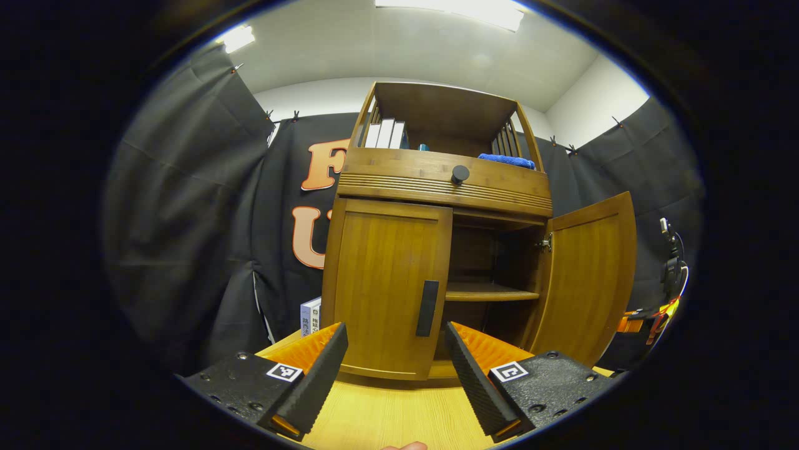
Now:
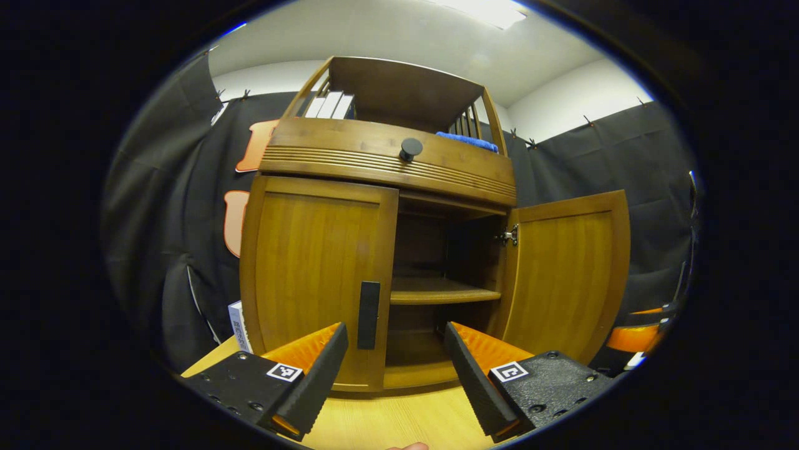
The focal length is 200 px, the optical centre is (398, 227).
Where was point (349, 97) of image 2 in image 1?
[401, 124]
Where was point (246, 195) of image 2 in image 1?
[314, 211]
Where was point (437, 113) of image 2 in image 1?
[478, 131]
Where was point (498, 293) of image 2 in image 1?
[536, 294]
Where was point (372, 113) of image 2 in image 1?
[420, 133]
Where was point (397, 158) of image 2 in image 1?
[449, 182]
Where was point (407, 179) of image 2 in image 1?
[458, 199]
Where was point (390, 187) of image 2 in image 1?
[445, 206]
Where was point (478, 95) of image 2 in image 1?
[513, 110]
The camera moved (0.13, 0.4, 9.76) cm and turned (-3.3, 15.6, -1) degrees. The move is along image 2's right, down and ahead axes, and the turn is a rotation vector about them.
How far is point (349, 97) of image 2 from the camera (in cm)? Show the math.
In image 1: (401, 124)
Lens distortion: too large to triangulate
Depth by eye ≈ 46.0 cm
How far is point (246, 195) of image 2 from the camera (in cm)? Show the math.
In image 1: (314, 211)
Lens distortion: too large to triangulate
Depth by eye ≈ 65.1 cm
